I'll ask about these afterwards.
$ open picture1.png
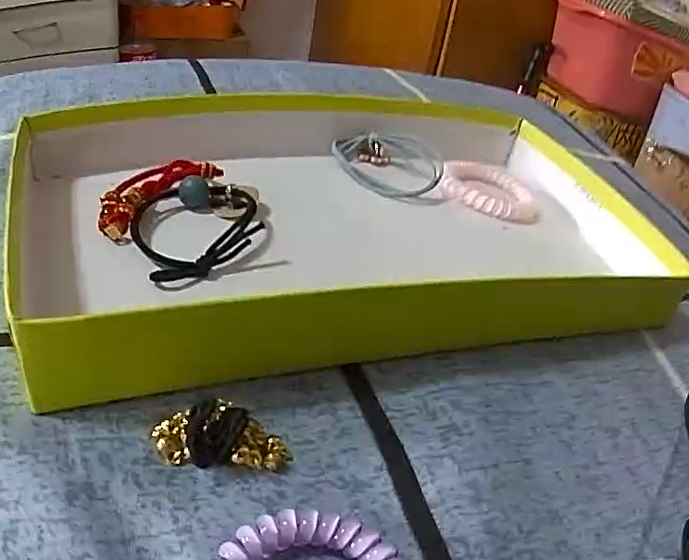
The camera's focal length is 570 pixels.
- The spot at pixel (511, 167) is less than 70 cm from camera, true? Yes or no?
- yes
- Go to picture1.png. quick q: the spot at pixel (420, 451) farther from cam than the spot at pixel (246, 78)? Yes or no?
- no
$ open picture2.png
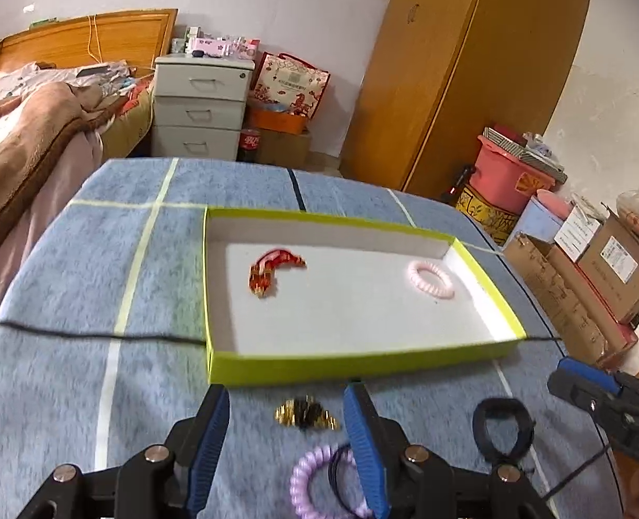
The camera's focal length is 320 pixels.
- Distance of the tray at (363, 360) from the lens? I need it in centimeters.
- 18 cm
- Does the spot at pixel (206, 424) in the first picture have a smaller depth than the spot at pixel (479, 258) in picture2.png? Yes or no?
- yes
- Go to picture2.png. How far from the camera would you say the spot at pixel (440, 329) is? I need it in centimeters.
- 27 cm
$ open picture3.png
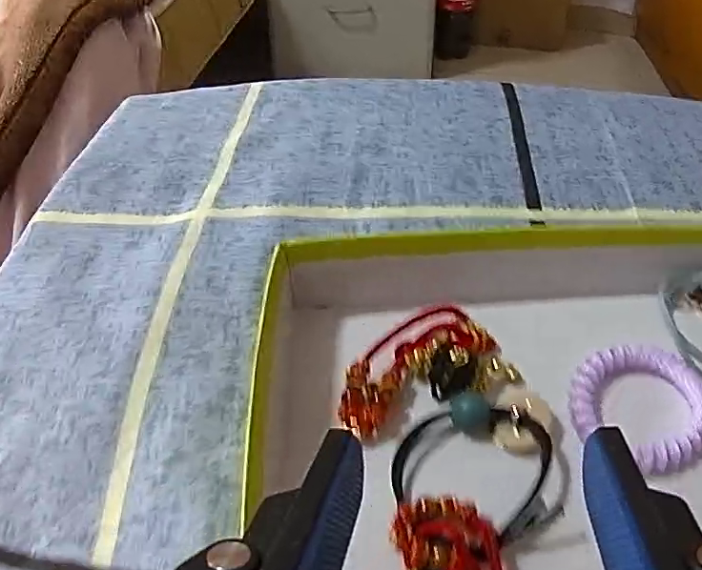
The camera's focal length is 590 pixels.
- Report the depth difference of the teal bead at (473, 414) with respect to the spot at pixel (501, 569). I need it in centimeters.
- 4 cm
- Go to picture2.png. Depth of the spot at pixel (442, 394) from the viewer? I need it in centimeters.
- 21 cm
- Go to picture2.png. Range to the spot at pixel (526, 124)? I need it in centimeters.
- 103 cm
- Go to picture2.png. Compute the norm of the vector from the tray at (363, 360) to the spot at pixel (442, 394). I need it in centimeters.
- 8 cm
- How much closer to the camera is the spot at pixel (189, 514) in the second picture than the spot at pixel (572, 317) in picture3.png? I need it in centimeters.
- 16 cm
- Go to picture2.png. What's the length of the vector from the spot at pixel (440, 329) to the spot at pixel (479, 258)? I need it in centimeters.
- 20 cm
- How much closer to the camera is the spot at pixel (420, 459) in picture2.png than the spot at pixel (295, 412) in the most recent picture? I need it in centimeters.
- 13 cm
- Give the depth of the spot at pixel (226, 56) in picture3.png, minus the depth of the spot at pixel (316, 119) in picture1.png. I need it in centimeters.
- 105 cm
